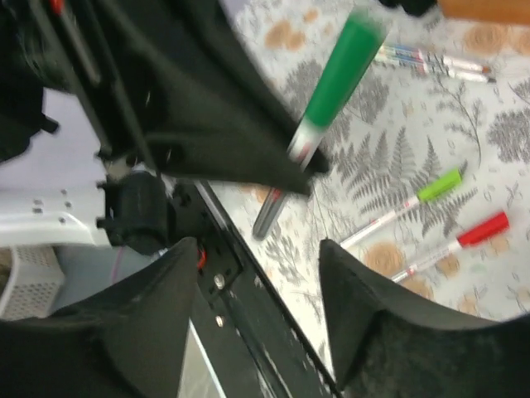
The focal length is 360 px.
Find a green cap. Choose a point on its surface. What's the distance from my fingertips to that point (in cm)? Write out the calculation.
Where the fingertips would meet: at (257, 245), depth ~ 14.9 cm
Green cap: at (448, 182), depth ~ 32.2 cm
Ahead = object depth - fingertip depth = 32.2 - 14.9 = 17.3 cm
Right of the fingertips ~ 17.1 cm
Down from the fingertips ~ -3.7 cm
Distance = sqrt(ahead**2 + right**2 + down**2) = sqrt(17.3**2 + 17.1**2 + (-3.7)**2) = 24.6 cm
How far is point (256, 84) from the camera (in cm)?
14.9
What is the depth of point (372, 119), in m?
0.396
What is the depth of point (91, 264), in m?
0.682
